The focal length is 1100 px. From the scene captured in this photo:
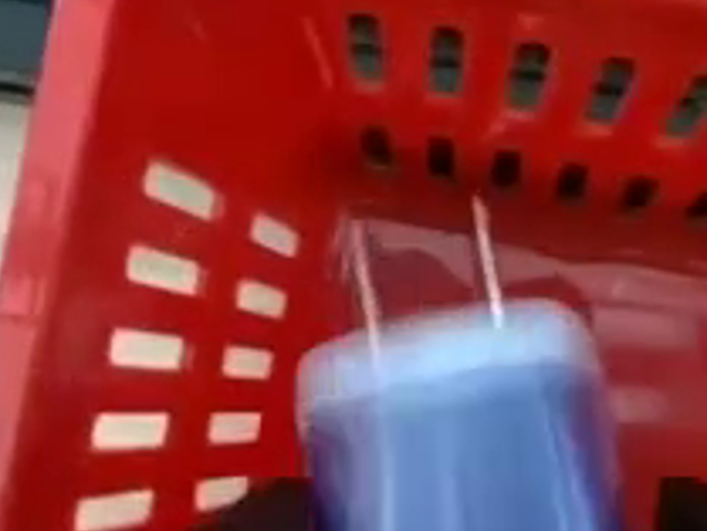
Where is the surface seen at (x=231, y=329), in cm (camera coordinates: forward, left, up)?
(11.2, 1.2, -0.7)

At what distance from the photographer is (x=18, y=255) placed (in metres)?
0.08

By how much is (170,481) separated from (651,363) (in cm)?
5.7

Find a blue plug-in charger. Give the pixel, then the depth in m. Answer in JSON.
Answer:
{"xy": [475, 512], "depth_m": 0.096}

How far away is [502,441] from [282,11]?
42 mm

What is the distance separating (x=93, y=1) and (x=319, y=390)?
0.134ft

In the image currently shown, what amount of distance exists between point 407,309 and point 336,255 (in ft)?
0.03

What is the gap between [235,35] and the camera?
0.311 feet

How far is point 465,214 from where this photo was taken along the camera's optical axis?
0.420ft

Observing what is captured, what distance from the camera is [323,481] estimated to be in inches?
3.94

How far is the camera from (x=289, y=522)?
9.2 centimetres

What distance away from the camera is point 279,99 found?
0.351ft

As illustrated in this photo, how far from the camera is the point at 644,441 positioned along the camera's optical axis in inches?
4.91

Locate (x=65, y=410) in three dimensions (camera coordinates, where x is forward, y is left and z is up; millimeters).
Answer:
(84, 22, -11)

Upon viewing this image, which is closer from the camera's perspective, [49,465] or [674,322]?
[49,465]

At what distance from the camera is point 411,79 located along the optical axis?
10.0cm
